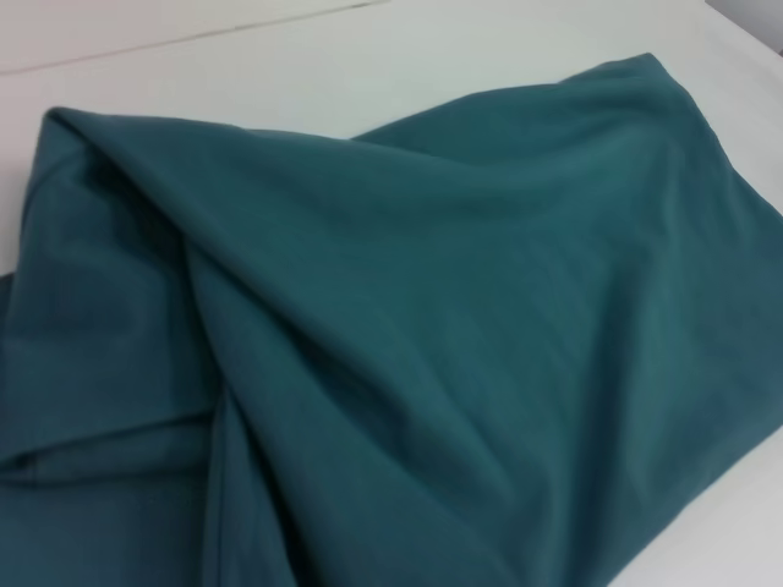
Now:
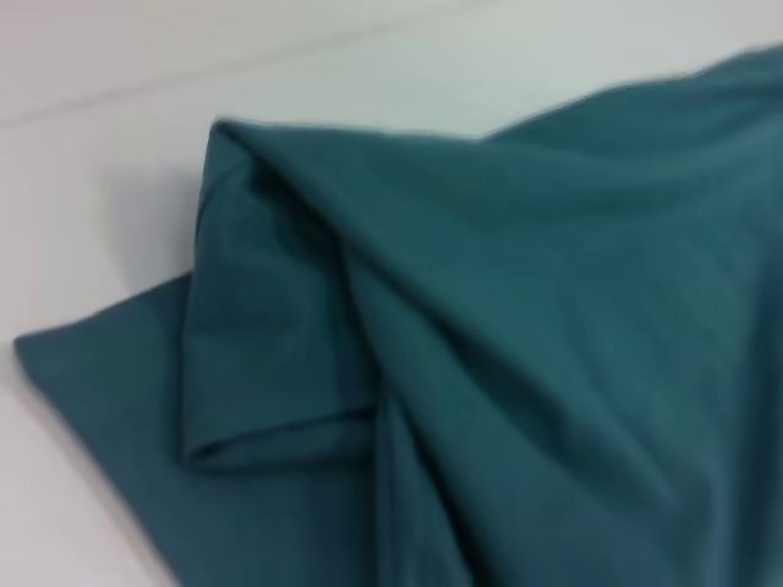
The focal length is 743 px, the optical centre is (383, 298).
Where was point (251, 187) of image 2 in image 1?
[85, 180]
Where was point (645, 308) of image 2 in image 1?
[498, 311]
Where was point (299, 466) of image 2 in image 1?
[126, 476]
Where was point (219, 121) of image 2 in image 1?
[53, 108]
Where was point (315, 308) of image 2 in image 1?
[153, 309]
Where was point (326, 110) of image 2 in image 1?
[182, 107]
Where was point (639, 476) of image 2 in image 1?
[482, 475]
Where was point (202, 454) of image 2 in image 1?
[15, 465]
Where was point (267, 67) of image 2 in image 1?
[120, 61]
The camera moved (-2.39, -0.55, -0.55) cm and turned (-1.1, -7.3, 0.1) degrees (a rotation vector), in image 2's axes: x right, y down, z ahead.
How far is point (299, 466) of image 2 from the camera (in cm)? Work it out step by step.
Same point in image 1: (126, 476)
Lens distortion: small
Corrected for the turn = (126, 476) rotated by (1.1, 7.3, -0.1) degrees = (229, 455)
Shift in x = 229 - 299 = -70 px
Pixels from centre = 229 - 383 = -154 px
Depth = (focal length * move right - pixels from centre * move ahead) / shift = (743 * (-2.39) - (-154) * (-0.55)) / (-70) = (-1775.77 - 84.7) / (-70) = -1860.47 / (-70) = 26.6 cm
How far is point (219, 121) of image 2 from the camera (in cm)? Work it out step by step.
Same point in image 1: (53, 108)
Lens distortion: small
Corrected for the turn = (53, 108) rotated by (1.1, 7.3, -0.1) degrees = (159, 102)
Shift in x = 159 - 219 = -60 px
Pixels from centre = 159 - 383 = -224 px
Depth = (focal length * move right - pixels from centre * move ahead) / shift = (743 * (-2.39) - (-224) * (-0.55)) / (-60) = (-1775.77 - 123.2) / (-60) = -1898.97 / (-60) = 31.6 cm
